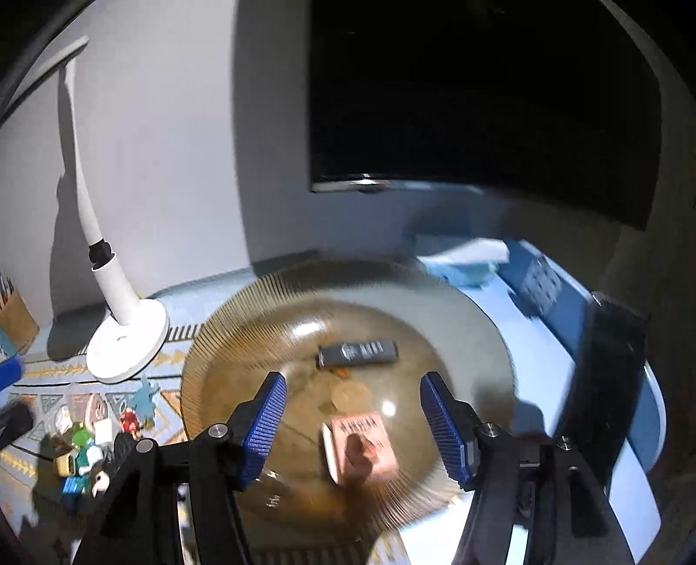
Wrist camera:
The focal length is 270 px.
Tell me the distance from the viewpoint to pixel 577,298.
10.3 in
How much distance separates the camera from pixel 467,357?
9.3 in
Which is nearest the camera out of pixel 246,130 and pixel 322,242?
pixel 246,130
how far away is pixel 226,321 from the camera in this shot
9.5 in
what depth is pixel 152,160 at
9.5 in
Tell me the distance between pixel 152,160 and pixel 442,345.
16.7 in
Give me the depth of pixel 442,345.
10.2 in
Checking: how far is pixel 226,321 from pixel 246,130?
9.2 in
